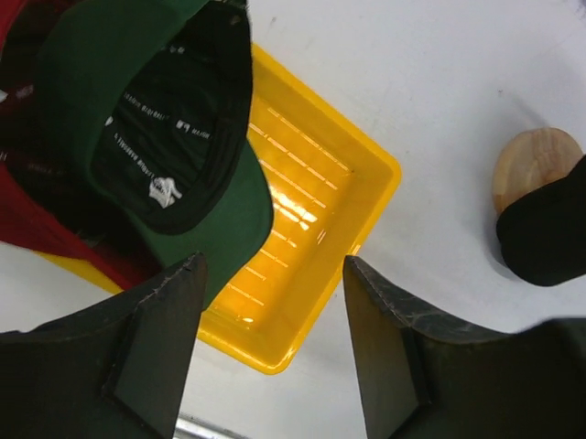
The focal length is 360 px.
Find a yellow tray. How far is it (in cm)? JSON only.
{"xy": [332, 178], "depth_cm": 40.9}
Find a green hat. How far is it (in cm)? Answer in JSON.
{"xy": [143, 81], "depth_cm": 33.0}
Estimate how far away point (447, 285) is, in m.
0.471
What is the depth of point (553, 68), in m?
0.499
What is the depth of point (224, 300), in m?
0.383
